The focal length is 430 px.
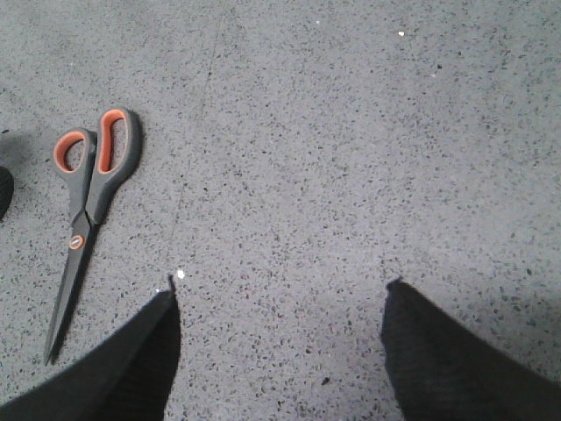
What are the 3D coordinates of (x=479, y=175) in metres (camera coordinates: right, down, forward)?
(0.115, -0.015, 0.256)

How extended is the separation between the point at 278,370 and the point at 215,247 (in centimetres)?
8.8

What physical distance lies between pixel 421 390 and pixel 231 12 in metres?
0.38

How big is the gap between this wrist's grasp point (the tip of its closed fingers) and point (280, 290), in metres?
0.14

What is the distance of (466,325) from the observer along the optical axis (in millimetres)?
220

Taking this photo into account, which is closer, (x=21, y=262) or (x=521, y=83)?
(x=521, y=83)

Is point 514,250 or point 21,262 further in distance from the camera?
point 21,262

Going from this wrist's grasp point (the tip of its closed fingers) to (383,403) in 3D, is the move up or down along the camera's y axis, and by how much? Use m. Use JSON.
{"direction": "down", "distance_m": 0.068}

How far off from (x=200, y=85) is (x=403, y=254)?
22.1 cm

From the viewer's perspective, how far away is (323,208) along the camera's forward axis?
27.4 centimetres

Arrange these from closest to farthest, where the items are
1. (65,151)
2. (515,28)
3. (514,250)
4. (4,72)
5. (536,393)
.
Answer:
(536,393) < (514,250) < (515,28) < (65,151) < (4,72)

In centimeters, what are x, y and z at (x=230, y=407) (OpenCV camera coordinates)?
(-2.9, 11.1, 23.3)

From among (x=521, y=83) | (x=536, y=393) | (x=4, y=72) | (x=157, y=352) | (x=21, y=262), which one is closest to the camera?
(x=536, y=393)

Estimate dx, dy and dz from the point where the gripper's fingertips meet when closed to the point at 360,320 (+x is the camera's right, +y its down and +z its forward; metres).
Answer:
(0.041, 0.033, 0.118)

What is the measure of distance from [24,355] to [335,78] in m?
0.29

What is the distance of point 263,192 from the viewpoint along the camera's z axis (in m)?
0.29

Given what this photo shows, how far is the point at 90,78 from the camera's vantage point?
40.8 centimetres

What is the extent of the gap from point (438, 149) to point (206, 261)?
0.17m

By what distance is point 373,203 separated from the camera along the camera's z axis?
0.872 ft

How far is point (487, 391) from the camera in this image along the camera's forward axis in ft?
0.22

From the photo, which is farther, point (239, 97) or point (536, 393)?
point (239, 97)

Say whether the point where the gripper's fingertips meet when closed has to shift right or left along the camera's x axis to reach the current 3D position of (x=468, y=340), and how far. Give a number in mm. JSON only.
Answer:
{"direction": "right", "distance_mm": 35}

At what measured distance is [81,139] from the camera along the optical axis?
0.36 m

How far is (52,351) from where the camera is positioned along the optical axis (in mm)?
276

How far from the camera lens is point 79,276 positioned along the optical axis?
0.30 metres

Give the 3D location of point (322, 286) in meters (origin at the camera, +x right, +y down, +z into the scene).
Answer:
(0.022, 0.049, 0.250)

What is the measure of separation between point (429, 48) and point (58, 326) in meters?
0.32
